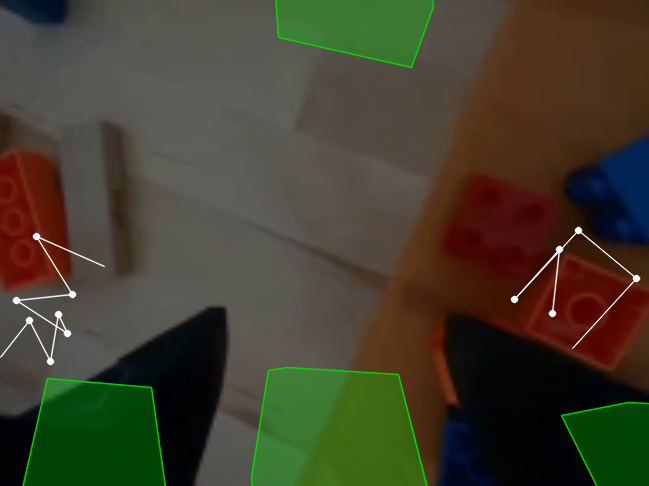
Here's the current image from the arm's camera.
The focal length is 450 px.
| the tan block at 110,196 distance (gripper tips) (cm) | 15.2 |
